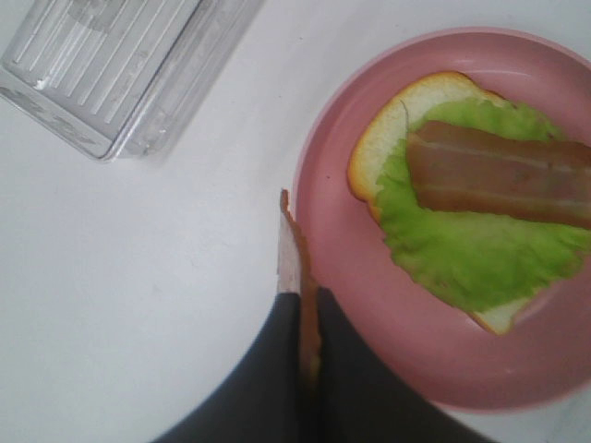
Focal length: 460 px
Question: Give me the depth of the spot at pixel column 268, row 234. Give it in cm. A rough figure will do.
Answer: 30cm

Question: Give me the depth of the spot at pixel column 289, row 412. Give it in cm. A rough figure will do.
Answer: 7cm

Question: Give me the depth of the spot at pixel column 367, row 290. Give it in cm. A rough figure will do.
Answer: 28cm

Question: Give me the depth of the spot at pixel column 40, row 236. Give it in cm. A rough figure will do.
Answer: 31cm

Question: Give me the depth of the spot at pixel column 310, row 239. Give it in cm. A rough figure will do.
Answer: 28cm

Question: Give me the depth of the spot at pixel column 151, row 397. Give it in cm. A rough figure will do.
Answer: 30cm

